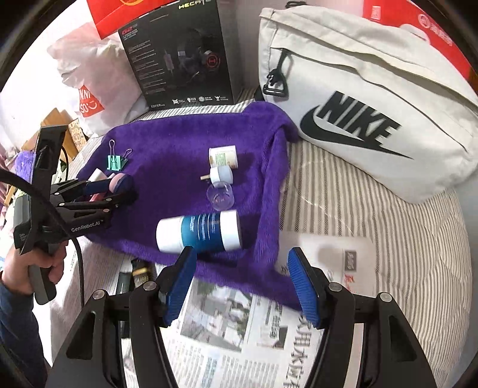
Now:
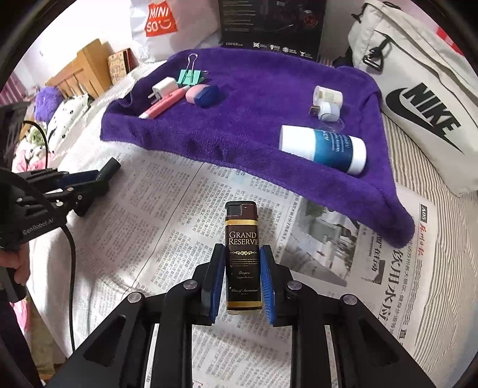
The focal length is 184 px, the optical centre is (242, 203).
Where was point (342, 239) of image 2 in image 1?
[233, 312]
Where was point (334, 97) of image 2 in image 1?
[226, 156]
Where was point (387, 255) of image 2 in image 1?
[290, 321]
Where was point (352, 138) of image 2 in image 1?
[223, 214]
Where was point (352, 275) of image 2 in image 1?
[247, 342]
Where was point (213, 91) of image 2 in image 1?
[126, 181]
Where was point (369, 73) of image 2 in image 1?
[276, 103]
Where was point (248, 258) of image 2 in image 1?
hidden
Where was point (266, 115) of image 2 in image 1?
[167, 197]
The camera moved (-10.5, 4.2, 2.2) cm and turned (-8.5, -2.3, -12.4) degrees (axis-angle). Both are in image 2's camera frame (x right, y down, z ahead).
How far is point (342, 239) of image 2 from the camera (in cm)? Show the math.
In image 1: (233, 312)
Lens distortion: too large to triangulate
Depth by eye: about 13.7 cm
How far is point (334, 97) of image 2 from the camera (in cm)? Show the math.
In image 1: (226, 156)
Lens distortion: too large to triangulate
Depth by eye: about 17.3 cm
